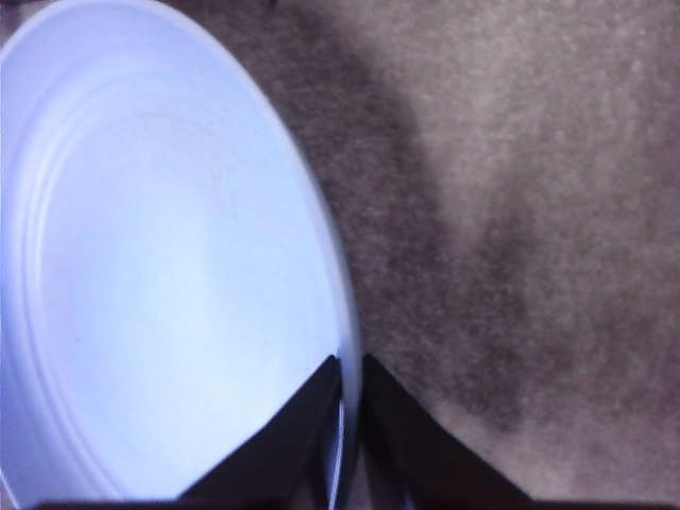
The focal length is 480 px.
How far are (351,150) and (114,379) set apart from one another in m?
0.13

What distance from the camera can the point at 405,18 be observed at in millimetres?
116

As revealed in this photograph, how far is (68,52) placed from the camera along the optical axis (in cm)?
16.0

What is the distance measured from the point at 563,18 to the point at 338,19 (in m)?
0.06

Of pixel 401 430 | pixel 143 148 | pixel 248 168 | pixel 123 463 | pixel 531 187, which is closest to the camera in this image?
pixel 401 430

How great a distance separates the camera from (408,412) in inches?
3.60

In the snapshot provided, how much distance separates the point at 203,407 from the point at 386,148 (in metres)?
0.10

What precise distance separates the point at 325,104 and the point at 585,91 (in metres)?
0.06

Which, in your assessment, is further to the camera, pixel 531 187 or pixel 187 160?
pixel 187 160

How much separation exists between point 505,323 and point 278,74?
91 millimetres

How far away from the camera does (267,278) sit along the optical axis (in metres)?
0.14

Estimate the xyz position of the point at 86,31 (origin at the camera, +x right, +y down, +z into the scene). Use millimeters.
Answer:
(-84, -71, 153)

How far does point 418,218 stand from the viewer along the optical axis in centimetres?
11.9

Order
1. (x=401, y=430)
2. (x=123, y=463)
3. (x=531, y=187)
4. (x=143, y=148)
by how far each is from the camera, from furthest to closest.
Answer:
(x=123, y=463) > (x=143, y=148) > (x=531, y=187) > (x=401, y=430)

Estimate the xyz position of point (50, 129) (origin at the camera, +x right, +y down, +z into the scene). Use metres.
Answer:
(-0.112, -0.047, 0.181)

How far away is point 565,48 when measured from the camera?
0.10m

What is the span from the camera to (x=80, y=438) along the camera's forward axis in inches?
7.91

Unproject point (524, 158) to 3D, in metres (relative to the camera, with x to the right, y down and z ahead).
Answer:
(0.038, -0.021, 0.105)

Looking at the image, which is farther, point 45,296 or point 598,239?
point 45,296

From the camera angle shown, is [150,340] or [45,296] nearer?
[150,340]

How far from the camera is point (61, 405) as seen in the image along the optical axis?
0.21 meters

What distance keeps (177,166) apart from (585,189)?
11.8 centimetres

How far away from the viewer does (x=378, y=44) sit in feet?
0.39
